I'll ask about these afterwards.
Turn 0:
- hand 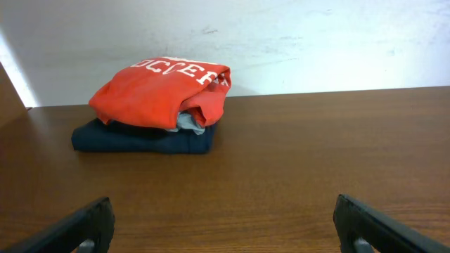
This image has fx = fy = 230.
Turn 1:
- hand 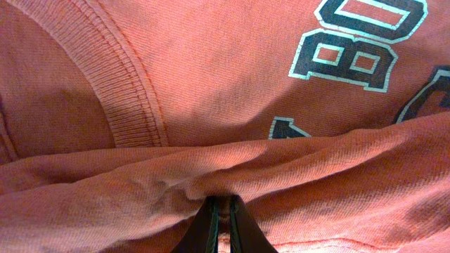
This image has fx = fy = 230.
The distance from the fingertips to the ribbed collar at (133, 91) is 5.8 cm.
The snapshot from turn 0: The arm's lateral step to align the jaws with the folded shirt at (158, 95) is 10.6 cm left.
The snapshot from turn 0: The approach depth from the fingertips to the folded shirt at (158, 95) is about 27.4 cm.
